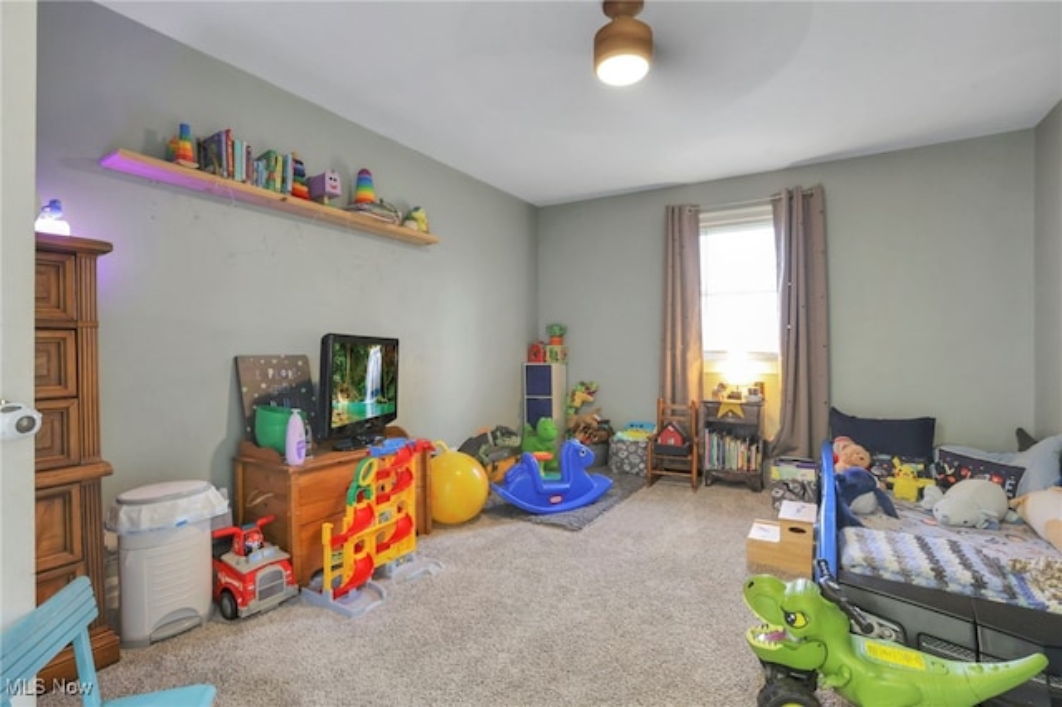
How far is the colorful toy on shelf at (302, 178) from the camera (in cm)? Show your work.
Edges: (297, 153), (297, 197)
Physical size ≈ 23.8 cm
Size in pixels = 197 − 153 = 44 px
Focal length ≈ 500 px
Distance = focal length × physical size ÷ size in pixels = 500 × 23.8 ÷ 44 = 270.5 cm
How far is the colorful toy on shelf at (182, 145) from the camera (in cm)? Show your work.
Edges: (184, 122), (189, 167)
Physical size ≈ 19.9 cm
Size in pixels = √((189 − 184)² + (167 − 122)²) = 45 px
Distance = focal length × physical size ÷ size in pixels = 500 × 19.9 ÷ 45 = 221.1 cm
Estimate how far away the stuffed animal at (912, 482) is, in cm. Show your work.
Edges: (889, 481), (935, 481)
Physical size ≈ 27.0 cm
Size in pixels = 935 − 889 = 46 px
Distance = focal length × physical size ÷ size in pixels = 500 × 27.0 ÷ 46 = 293.5 cm
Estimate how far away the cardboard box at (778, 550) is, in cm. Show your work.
Edges: (745, 549), (814, 549)
Physical size ≈ 34.2 cm
Size in pixels = 814 − 745 = 69 px
Distance = focal length × physical size ÷ size in pixels = 500 × 34.2 ÷ 69 = 247.8 cm
